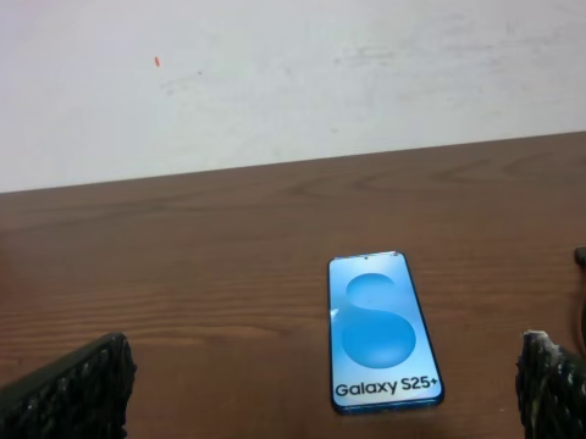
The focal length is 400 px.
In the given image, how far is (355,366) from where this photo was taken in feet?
0.899

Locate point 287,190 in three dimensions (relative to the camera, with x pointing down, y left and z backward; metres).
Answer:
(-0.039, 0.006, -0.537)

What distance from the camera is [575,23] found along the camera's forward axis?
500 mm

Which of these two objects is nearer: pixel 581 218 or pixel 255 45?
pixel 581 218

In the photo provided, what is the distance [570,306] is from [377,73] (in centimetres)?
38.6

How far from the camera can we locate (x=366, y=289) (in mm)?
337

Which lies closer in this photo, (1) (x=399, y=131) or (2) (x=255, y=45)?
(2) (x=255, y=45)

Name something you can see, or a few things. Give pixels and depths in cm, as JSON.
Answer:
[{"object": "white wall", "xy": [304, 73], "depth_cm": 55.1}]

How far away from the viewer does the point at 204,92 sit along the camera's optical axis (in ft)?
1.875

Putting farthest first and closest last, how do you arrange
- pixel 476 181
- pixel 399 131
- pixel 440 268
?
1. pixel 399 131
2. pixel 476 181
3. pixel 440 268

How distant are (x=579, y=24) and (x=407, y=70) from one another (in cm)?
24.1

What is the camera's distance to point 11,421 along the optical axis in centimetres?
6.6

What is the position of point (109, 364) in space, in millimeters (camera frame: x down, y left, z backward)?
(32, 40, -90)

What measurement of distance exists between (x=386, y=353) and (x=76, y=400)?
23.4 centimetres

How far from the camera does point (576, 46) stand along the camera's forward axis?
51.5 cm

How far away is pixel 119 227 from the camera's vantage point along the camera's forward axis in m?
0.518

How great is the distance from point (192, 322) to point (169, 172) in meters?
0.344

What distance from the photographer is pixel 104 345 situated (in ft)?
0.293
